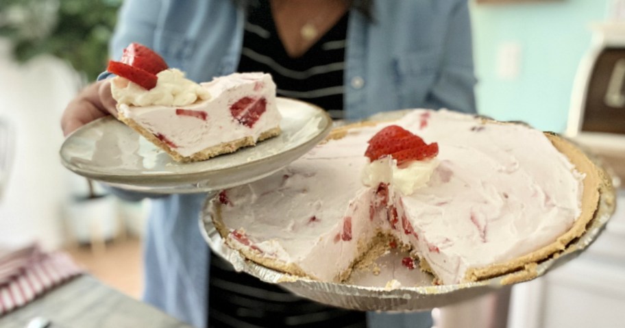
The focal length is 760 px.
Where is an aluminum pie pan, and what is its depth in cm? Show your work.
Position in the image: (404, 292)
Endpoints: (219, 255), (596, 237)
Apparent span = √((596 - 219)² + (255 - 237)²) = 377 px
True span ≈ 21.1 cm
Distance from the camera = focal length × true span / apparent span = 760 × 21.1 / 377 = 42.5 cm
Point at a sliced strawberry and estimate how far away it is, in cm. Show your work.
Position in the image: (399, 146)
Endpoints: (369, 142), (438, 149)
Apparent span = √((438 - 369)² + (149 - 142)²) = 69 px
True span ≈ 4.6 cm
Distance from the camera = focal length × true span / apparent span = 760 × 4.6 / 69 = 50.7 cm
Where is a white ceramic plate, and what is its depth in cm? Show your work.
Position in the image: (171, 176)
Endpoints: (66, 166), (327, 133)
Apparent span = √((327 - 66)² + (166 - 133)²) = 263 px
True span ≈ 16.3 cm
Distance from the camera = focal length × true span / apparent span = 760 × 16.3 / 263 = 47.1 cm
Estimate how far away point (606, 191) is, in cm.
47.0
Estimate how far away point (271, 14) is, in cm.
66.4
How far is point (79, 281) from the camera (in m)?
0.637
